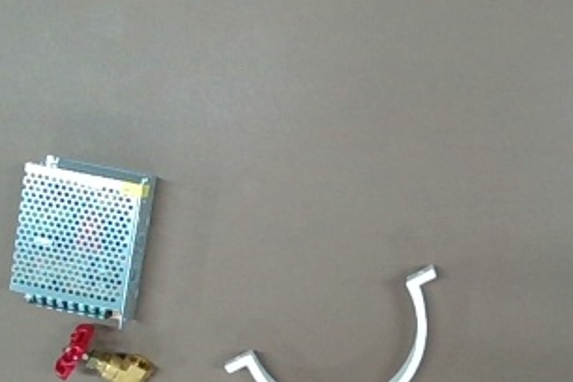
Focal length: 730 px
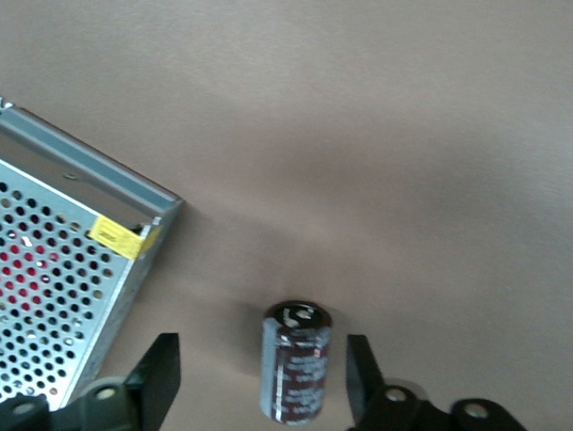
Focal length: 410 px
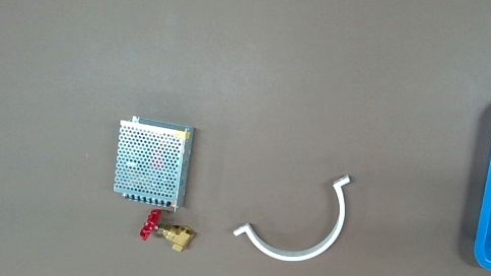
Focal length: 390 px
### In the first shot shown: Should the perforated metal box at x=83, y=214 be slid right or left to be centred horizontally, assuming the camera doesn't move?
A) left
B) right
B

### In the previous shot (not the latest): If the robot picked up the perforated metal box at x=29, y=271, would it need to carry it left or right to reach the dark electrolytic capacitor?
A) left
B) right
B

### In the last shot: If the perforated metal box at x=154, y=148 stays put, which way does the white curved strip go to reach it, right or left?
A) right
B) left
B

